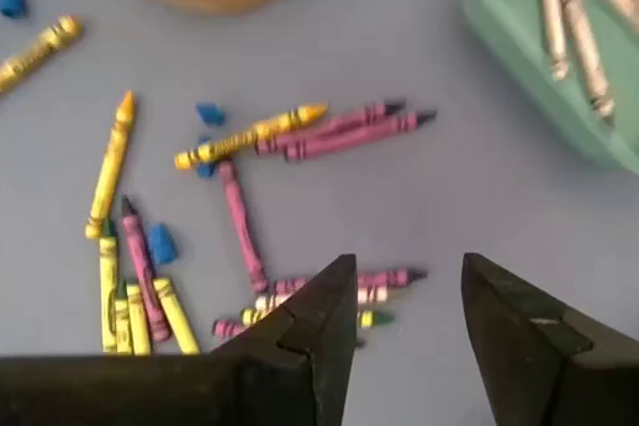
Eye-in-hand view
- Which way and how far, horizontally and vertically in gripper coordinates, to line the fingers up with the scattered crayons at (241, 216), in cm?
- 9.1 cm left; 3.7 cm down
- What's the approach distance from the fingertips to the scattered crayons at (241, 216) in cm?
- 12.7 cm
